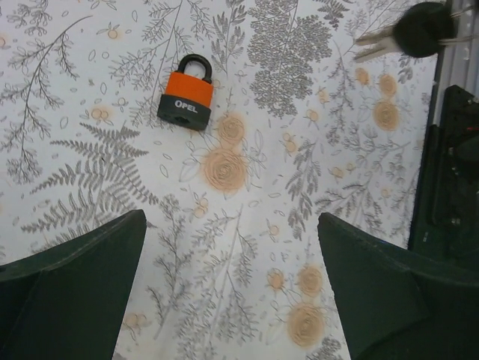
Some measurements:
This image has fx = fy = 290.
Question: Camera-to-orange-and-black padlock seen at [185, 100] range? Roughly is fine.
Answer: Its depth is about 255 millimeters.

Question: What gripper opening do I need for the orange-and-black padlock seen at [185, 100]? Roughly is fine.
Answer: I'd put it at 40 millimeters.

